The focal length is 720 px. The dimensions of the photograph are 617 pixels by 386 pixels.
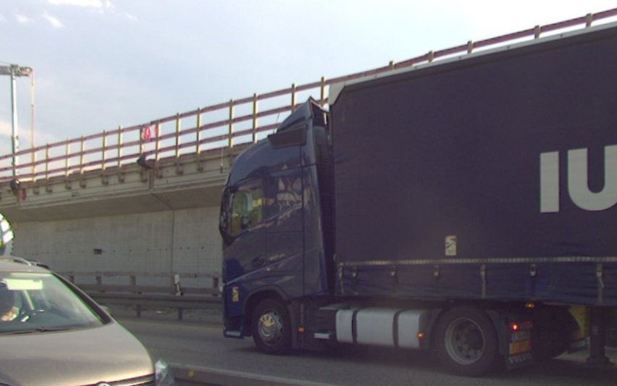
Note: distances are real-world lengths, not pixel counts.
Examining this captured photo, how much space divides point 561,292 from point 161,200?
18991 millimetres

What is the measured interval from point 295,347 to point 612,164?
5473 millimetres

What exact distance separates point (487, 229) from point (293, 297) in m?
4.15

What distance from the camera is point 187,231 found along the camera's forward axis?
25.4 metres

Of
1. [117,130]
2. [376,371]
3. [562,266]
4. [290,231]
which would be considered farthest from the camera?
[117,130]

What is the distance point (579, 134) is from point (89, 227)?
24844 millimetres

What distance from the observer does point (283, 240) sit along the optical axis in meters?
11.4

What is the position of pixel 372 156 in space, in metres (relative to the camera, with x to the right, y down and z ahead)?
(0.91, -0.50, 10.28)

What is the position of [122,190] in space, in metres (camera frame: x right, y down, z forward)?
(-6.77, -0.04, 26.62)

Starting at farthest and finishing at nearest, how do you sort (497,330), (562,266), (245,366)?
(245,366), (497,330), (562,266)

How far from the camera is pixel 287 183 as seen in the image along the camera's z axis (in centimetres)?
1152

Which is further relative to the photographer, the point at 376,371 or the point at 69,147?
the point at 69,147

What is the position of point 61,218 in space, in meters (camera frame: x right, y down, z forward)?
(-10.41, 1.07, 30.81)

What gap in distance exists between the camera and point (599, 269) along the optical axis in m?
8.00

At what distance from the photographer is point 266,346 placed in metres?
11.7

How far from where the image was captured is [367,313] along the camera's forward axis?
10.4 metres

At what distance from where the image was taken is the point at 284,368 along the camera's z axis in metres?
10.3

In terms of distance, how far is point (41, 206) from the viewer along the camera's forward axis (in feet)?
101

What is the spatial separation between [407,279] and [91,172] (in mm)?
20816

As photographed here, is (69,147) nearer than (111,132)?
No

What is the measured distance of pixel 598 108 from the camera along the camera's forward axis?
8.18 meters

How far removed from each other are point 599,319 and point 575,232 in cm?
103

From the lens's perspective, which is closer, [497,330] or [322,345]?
[497,330]
